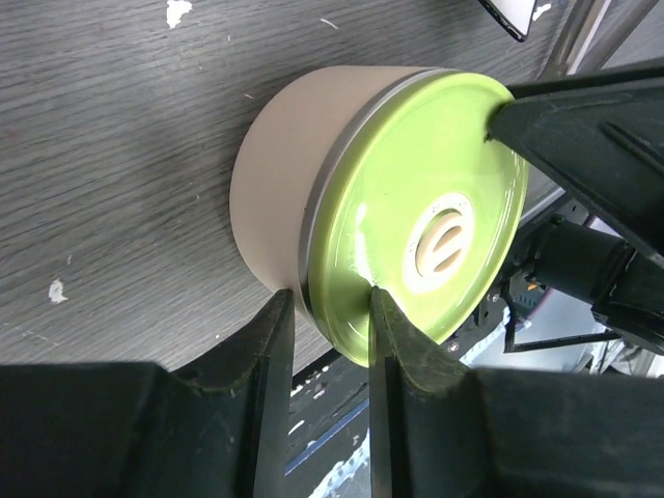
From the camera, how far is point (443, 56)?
8.64 inches

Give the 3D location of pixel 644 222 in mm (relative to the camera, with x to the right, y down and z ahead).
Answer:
(113, -10, 146)

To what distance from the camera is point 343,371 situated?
10.69 inches

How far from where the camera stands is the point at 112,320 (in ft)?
0.529

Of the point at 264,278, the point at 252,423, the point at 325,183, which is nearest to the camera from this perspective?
the point at 252,423

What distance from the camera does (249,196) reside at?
5.93 inches

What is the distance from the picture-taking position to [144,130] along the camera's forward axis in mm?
143

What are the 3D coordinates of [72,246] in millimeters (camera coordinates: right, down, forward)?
(-92, -2, 142)

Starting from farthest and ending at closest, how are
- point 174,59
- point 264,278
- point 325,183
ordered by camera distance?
1. point 264,278
2. point 174,59
3. point 325,183

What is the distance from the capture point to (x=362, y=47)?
7.30 inches

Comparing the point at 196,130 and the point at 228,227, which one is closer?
the point at 196,130

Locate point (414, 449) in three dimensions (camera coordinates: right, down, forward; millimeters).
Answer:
(12, 30, 61)

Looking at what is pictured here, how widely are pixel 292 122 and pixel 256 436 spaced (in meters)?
0.105

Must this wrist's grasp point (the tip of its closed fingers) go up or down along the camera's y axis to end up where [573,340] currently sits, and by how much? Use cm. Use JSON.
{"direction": "down", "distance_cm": 6.4}

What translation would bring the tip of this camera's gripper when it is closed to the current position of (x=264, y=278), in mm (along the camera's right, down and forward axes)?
(-25, -6, 15)

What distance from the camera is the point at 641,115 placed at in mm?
132

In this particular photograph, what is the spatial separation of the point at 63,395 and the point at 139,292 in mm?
142

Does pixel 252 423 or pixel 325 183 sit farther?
pixel 325 183

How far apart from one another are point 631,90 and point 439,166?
0.211 ft

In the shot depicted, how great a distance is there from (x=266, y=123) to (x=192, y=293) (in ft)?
0.263

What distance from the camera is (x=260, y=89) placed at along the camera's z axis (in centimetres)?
16.4

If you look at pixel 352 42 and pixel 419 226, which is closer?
pixel 419 226

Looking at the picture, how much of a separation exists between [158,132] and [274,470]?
118 mm

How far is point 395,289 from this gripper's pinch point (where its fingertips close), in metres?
0.026

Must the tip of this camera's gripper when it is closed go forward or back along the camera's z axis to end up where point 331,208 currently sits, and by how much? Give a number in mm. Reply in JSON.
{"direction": "back", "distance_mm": 32}

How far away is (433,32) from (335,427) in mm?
256

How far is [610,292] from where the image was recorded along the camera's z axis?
1.040ft
